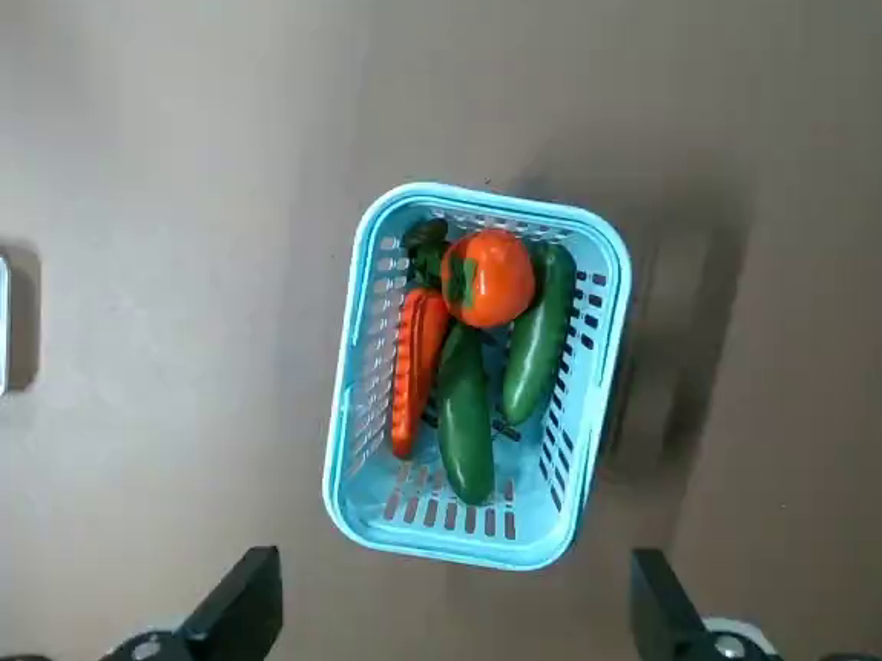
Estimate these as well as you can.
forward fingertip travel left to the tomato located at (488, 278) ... 342 mm.
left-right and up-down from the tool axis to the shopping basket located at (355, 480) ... 106 mm left, 95 mm down.
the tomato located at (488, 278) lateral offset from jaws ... 4 mm right.
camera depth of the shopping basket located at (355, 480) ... 490 mm.
